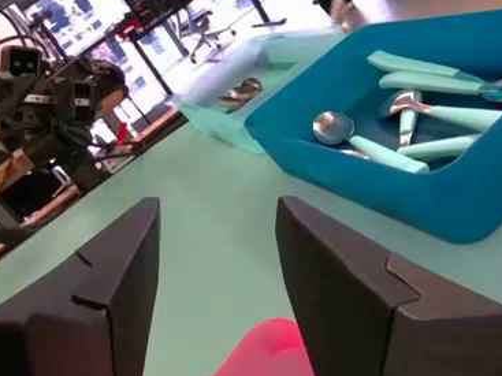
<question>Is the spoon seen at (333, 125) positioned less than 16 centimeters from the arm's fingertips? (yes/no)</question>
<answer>no</answer>
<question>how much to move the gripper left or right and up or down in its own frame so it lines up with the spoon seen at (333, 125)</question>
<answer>13.8 centimeters to the right and 7.8 centimeters down</answer>
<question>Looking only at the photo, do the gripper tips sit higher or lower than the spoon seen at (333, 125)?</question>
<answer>lower</answer>
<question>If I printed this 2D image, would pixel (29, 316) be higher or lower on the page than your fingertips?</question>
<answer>lower</answer>
